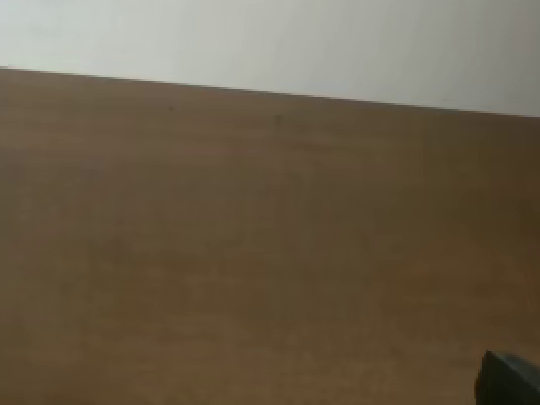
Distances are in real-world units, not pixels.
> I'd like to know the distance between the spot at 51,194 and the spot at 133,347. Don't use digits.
Six inches.
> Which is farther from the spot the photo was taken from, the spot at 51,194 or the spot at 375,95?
The spot at 375,95.
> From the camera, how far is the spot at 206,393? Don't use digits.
Twelve inches.
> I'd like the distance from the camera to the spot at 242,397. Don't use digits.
Thirteen inches.
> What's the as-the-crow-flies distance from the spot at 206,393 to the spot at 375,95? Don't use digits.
Sixteen inches.
